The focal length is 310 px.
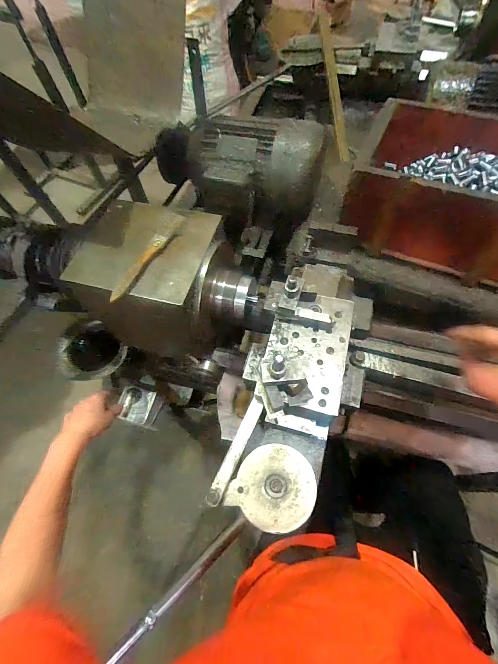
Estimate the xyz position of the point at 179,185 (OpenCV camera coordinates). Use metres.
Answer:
(-0.161, -0.342, 0.711)

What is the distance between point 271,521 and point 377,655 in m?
0.166

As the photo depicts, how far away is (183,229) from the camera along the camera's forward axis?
1.391ft

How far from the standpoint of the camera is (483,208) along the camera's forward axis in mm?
460

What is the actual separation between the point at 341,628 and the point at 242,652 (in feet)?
0.285

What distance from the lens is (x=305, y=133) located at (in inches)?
22.38

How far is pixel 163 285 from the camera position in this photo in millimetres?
382

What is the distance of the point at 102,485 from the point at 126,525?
0.169 m

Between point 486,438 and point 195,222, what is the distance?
612 mm

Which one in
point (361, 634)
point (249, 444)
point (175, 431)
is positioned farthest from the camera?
point (175, 431)

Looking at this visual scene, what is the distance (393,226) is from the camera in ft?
1.801

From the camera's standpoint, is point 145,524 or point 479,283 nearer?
point 479,283

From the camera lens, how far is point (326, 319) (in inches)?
17.24

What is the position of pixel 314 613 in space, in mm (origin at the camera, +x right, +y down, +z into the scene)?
(63, 269, 292)

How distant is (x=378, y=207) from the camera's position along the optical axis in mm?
528

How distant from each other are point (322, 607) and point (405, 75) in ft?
4.033

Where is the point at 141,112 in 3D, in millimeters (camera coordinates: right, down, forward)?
(-202, -410, 572)

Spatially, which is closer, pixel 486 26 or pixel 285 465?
pixel 285 465

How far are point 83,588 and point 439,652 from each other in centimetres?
115.4

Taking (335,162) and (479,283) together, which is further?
(335,162)

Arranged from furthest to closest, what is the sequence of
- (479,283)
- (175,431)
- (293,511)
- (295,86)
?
(175,431)
(295,86)
(479,283)
(293,511)

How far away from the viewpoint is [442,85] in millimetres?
674

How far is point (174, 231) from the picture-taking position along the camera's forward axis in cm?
42.0
